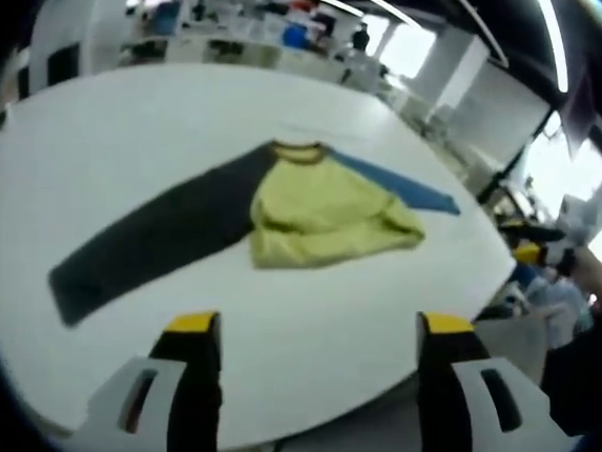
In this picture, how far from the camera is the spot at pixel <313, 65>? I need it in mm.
1964 millimeters
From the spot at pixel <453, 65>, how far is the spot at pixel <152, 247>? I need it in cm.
506.7 centimeters
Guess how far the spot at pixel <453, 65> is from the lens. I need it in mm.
2730 millimeters
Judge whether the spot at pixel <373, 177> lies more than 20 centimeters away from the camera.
yes
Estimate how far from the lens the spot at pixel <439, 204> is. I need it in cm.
54.0 centimeters
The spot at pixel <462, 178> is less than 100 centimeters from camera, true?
no
